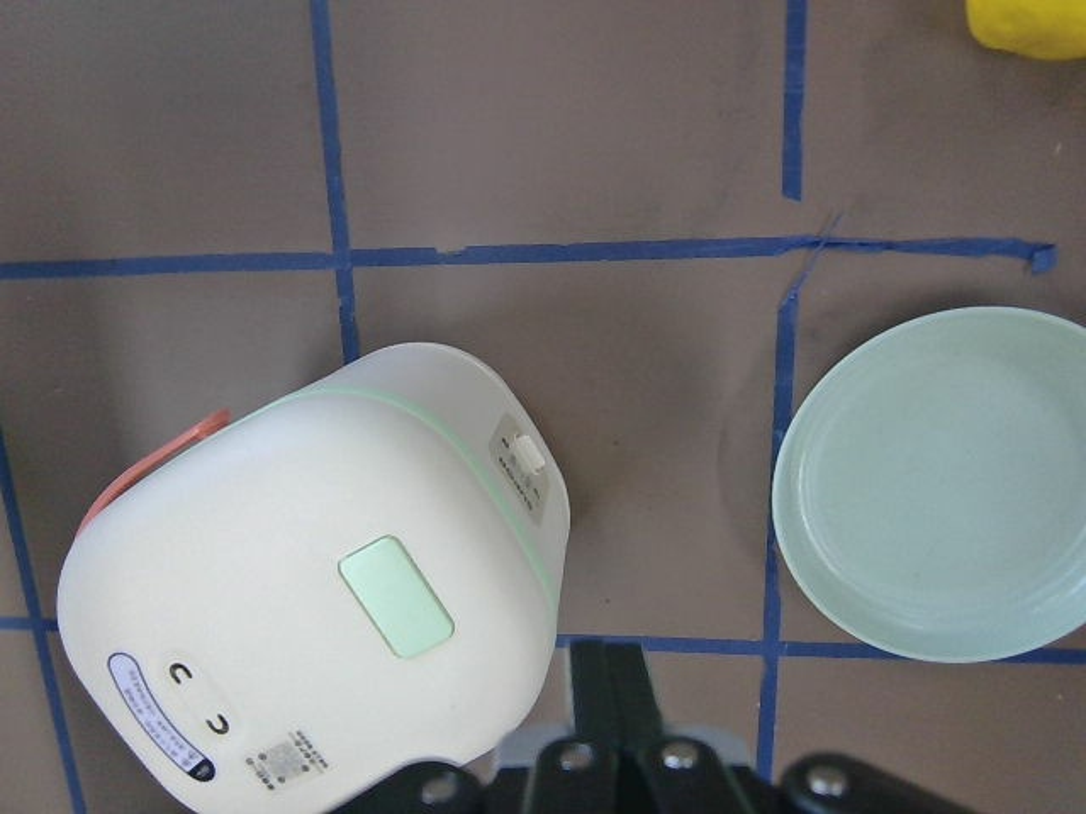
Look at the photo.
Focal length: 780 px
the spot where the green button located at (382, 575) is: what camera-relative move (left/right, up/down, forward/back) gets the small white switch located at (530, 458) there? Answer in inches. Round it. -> Left by 2 in, down by 1 in and back by 4 in
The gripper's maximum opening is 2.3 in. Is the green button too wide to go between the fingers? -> No
